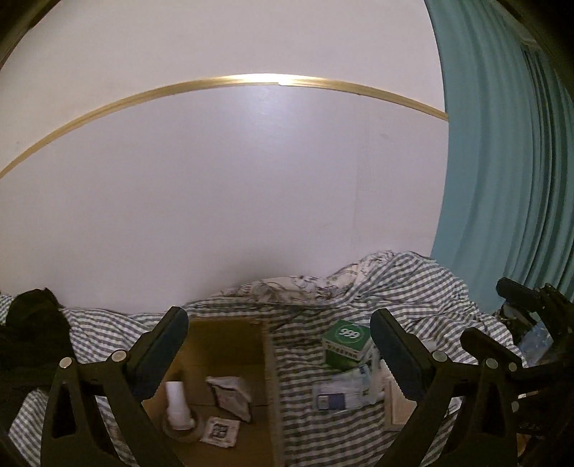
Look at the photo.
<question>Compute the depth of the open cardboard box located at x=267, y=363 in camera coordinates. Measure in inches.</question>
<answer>around 12.2 inches</answer>
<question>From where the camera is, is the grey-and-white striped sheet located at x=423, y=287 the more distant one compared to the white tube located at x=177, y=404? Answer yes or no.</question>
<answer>yes</answer>
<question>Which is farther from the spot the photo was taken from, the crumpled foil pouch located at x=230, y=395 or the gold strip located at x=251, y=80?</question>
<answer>the gold strip</answer>
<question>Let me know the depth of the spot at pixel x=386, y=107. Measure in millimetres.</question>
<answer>around 430 millimetres</answer>
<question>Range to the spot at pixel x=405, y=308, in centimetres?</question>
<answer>around 48.8 centimetres</answer>
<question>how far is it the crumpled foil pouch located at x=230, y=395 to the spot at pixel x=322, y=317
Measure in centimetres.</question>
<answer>around 31.7 centimetres</answer>
